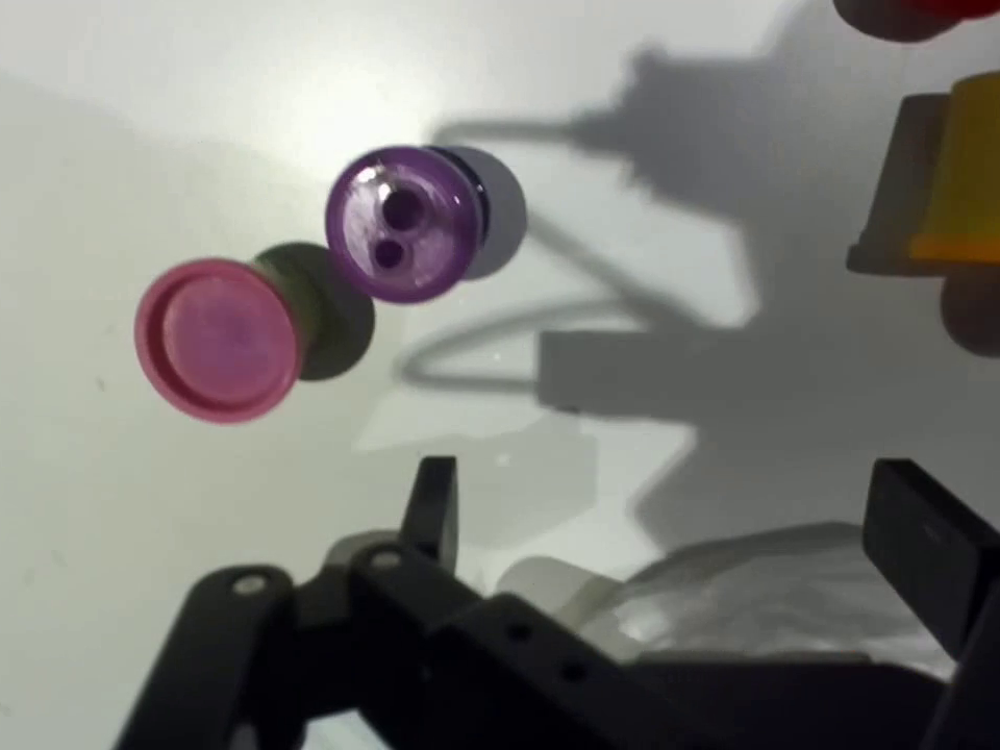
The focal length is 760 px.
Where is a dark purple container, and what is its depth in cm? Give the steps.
Position in the image: (408, 206)
Edge pixels: (326, 225), (486, 225)
Size in the image = 486 - 326 = 160 px
Real size ≈ 4.6 cm
Depth = focal length * real size / size in the image = 760 * 4.6 / 160 = 21.8 cm
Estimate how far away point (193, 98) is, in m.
0.266
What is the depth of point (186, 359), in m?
0.241
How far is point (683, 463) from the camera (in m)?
0.300
